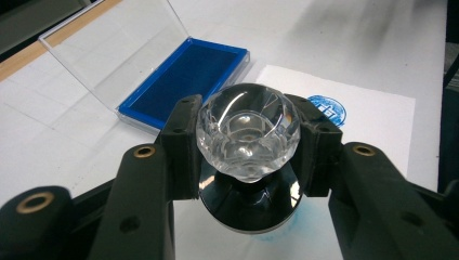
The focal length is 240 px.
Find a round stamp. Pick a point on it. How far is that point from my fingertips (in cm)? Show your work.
Where the fingertips would meet: pixel (240, 120), depth ≈ 10.8 cm
Round stamp: pixel (329, 105), depth ≈ 22.7 cm
Ahead = object depth - fingertip depth = 22.7 - 10.8 = 11.9 cm
Right of the fingertips ≈ 9.2 cm
Down from the fingertips ≈ -1.9 cm
Straight-line distance = sqrt(ahead^2 + right^2 + down^2) = sqrt(11.9^2 + 9.2^2 + (-1.9)^2) = 15.2 cm
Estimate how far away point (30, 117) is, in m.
0.270
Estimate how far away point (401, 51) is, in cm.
26.0
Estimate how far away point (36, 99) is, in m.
0.290
